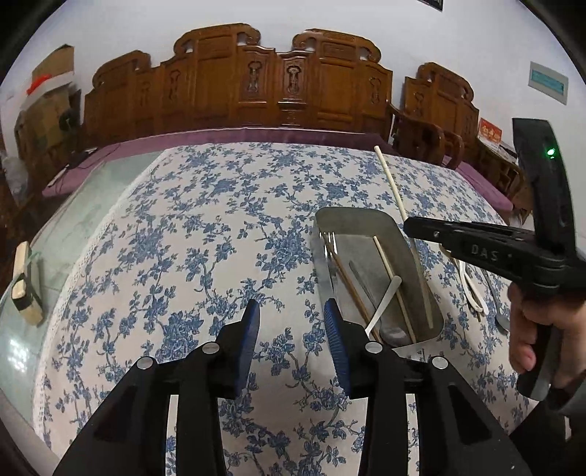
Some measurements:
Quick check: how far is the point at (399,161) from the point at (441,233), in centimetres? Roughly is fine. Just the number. 61
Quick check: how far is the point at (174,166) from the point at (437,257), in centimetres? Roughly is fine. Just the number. 63
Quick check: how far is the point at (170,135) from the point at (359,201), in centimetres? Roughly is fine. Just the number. 115
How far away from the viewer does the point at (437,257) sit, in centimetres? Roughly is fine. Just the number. 34
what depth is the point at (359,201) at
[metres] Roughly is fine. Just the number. 0.43
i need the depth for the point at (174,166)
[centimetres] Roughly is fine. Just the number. 50
